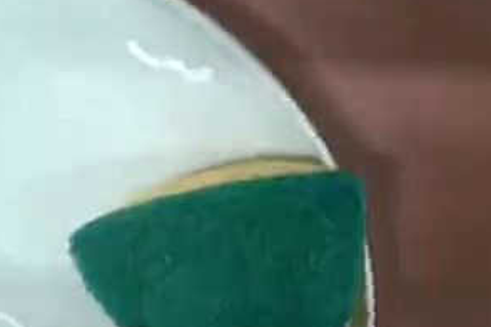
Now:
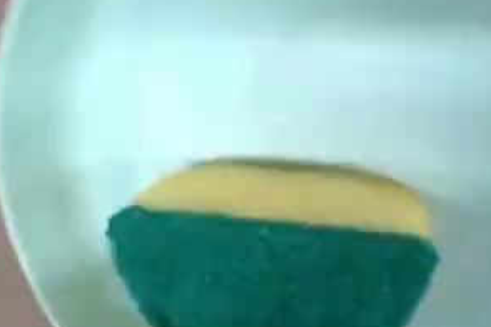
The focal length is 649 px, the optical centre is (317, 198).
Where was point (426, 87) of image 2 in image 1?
[79, 155]
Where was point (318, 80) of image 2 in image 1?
[2, 146]
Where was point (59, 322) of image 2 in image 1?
out of view
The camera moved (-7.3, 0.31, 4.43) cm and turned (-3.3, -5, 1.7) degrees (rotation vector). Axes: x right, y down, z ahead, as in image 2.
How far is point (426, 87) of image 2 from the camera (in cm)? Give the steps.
In image 1: (79, 155)
Lens distortion: small
Corrected for the turn = (79, 155) rotated by (3.3, 5, -1.7) degrees = (139, 125)
Parallax in x = 139 − 426 = -287 px
Pixels from centre = 139 − 317 = -178 px
Depth = (focal length × move right − pixels from centre × move ahead) ÷ parallax = (649 × (-7.3) − (-178) × 4.43) ÷ (-287) = (-4737.7 − (-788.54)) ÷ (-287) = -3949.16 ÷ (-287) = 13.8 cm
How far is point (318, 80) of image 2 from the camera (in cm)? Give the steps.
In image 1: (2, 146)
Lens distortion: small
Corrected for the turn = (2, 146) rotated by (3.3, 5, -1.7) degrees = (66, 119)
Parallax in x = 66 − 318 = -252 px
Pixels from centre = 66 − 317 = -251 px
Depth = (focal length × move right − pixels from centre × move ahead) ÷ parallax = (649 × (-7.3) − (-251) × 4.43) ÷ (-252) = (-4737.7 − (-1111.93)) ÷ (-252) = -3625.77 ÷ (-252) = 14.4 cm
